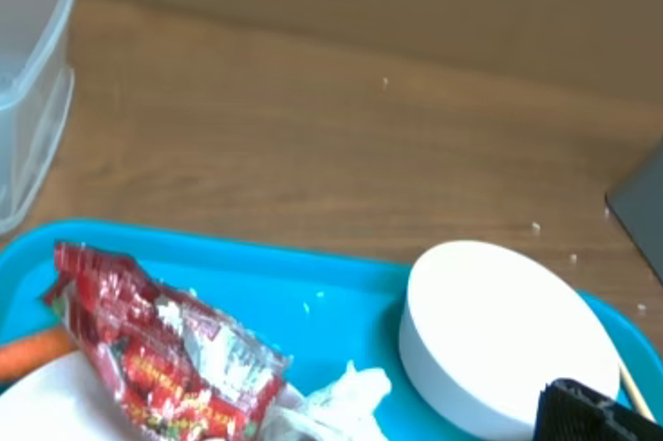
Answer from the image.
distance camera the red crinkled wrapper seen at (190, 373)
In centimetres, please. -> About 27.6cm.
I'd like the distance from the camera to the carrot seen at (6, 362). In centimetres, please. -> About 26.7cm.
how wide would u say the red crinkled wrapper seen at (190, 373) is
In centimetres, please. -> About 5.7cm.
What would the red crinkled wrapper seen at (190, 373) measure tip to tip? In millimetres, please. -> About 113mm.
